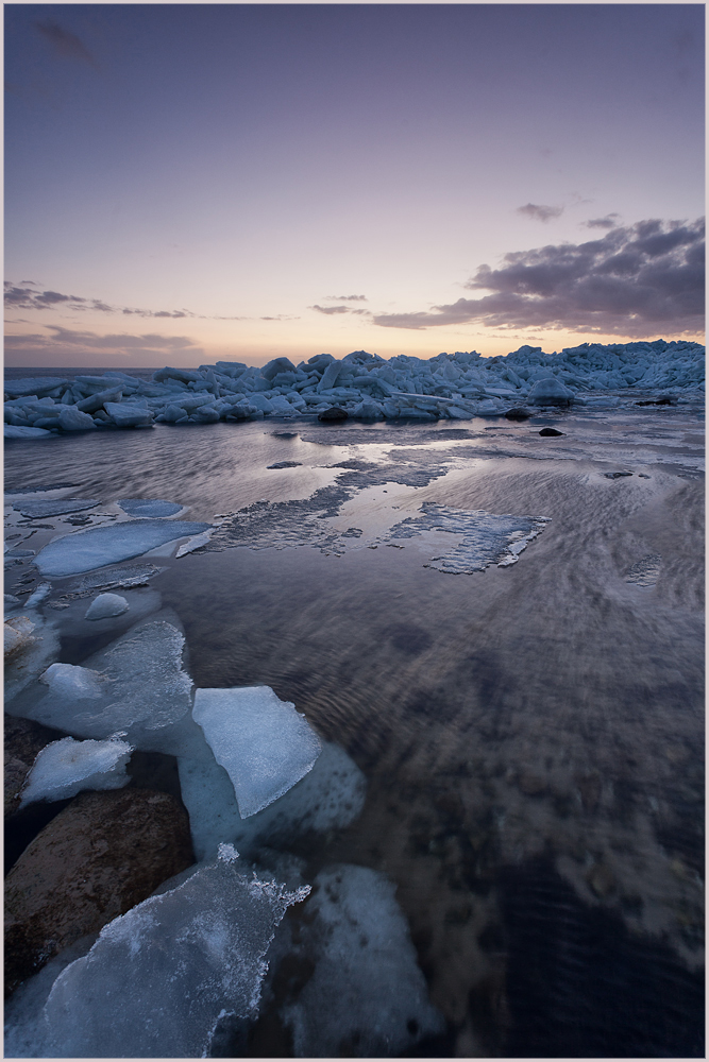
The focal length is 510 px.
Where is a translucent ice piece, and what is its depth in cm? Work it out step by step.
Pixel: (110, 545)
Edge pixels: (35, 562), (209, 524)
Span in pixels = √((209 - 35)² + (562 - 524)²) = 178 px
True span ≈ 103.6 cm
Depth = focal length · true span / span in pixels = 510 · 103.6 / 178 = 296.8 cm
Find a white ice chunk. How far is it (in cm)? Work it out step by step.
Pixel: (282, 816)
Edge pixels: (188, 811), (365, 792)
Span in pixels = √((365 - 188)² + (811 - 792)²) = 178 px
True span ≈ 46.8 cm
Depth = focal length · true span / span in pixels = 510 · 46.8 / 178 = 134.1 cm
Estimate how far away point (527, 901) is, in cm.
113.3
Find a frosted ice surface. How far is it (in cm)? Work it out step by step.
Pixel: (169, 970)
Edge pixels: (48, 1055), (307, 887)
Span in pixels = √((307 - 48)² + (1055 - 887)²) = 309 px
True span ≈ 62.7 cm
Depth = focal length · true span / span in pixels = 510 · 62.7 / 309 = 103.5 cm
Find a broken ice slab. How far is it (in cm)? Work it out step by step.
Pixel: (120, 690)
Edge pixels: (12, 714), (186, 673)
Span in pixels = √((186 - 12)² + (714 - 673)²) = 179 px
True span ≈ 59.6 cm
Depth = focal length · true span / span in pixels = 510 · 59.6 / 179 = 169.8 cm
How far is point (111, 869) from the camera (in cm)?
119.7
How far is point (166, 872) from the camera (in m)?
1.195
